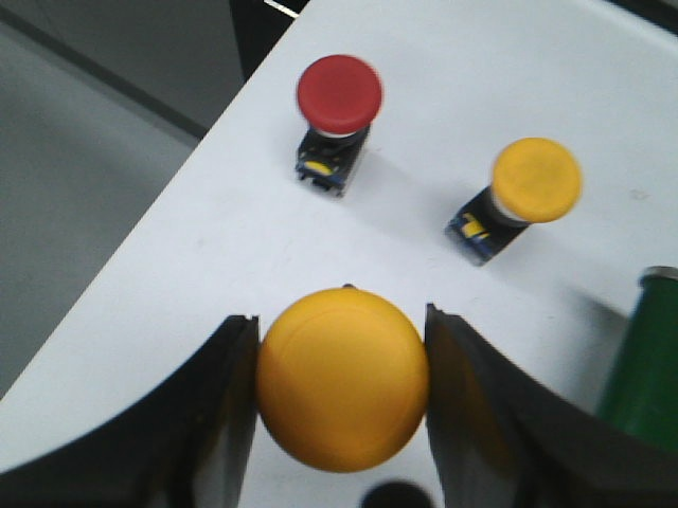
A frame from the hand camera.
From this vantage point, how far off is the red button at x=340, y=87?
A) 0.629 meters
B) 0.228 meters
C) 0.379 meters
B) 0.228 meters
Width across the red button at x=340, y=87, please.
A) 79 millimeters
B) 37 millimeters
B) 37 millimeters
